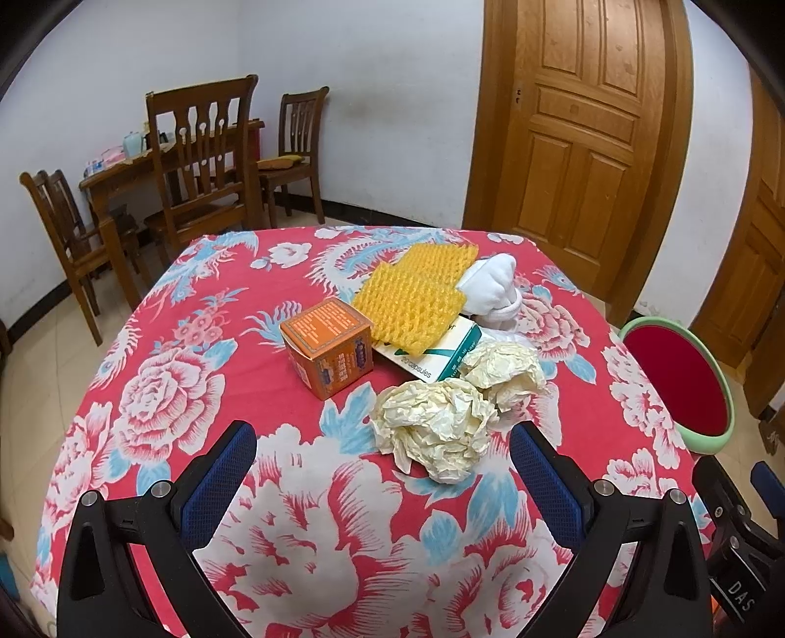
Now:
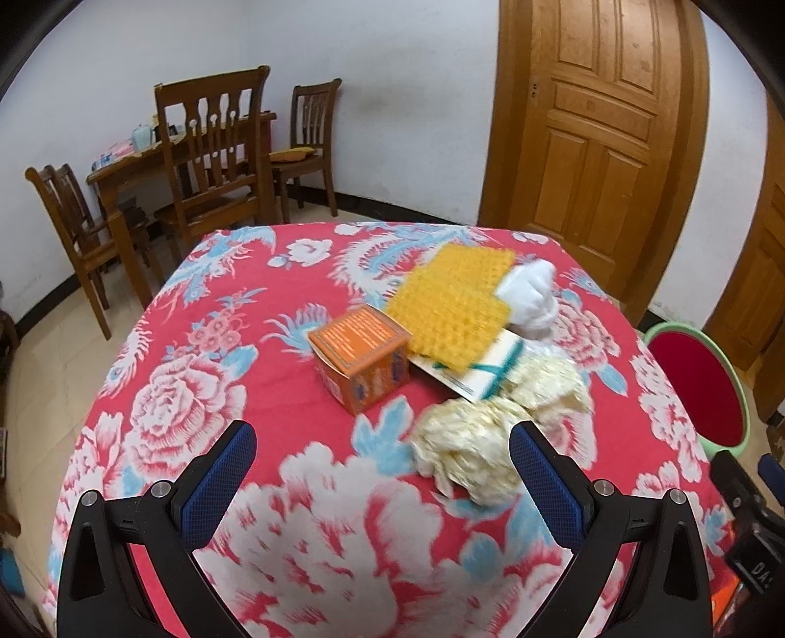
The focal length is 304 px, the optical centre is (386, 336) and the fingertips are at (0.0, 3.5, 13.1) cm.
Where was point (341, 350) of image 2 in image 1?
[308, 337]
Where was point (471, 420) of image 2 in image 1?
[424, 397]
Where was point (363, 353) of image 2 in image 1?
[327, 339]
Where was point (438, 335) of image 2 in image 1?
[398, 323]
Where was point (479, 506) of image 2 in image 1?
[437, 483]
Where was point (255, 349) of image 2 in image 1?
[235, 342]
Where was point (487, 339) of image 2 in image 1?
[442, 325]
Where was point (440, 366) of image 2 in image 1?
[401, 353]
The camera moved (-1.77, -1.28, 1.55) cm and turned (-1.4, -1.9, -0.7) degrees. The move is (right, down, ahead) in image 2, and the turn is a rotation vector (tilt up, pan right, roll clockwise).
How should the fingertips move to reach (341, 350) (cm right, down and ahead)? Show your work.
Match in image 1: (308, 337)
Lens distortion: too large to triangulate
Depth ≈ 17.7 cm
Right of the camera = (x - centre x) * depth / focal length = (341 - 386) * 17.7 / 304 = -2.6 cm
Down from the camera = (y - centre y) * depth / focal length = (350 - 336) * 17.7 / 304 = 0.8 cm
From the fingertips = (right, down, depth) - fingertips = (-2.6, 0.8, 17.7) - (0.0, 3.5, 13.1) = (-2.6, -2.7, 4.6) cm
Between the fingers? no
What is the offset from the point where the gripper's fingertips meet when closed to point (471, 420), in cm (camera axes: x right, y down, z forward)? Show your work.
Match in image 1: (424, 397)
Lens distortion: too large to triangulate
Depth ≈ 14.6 cm
Right of the camera ≈ 4.4 cm
Down from the camera ≈ 4.3 cm
From the fingertips = (right, down, depth) - fingertips = (4.4, 4.3, 14.6) - (0.0, 3.5, 13.1) = (4.4, 0.8, 1.5) cm
Between the fingers? maybe
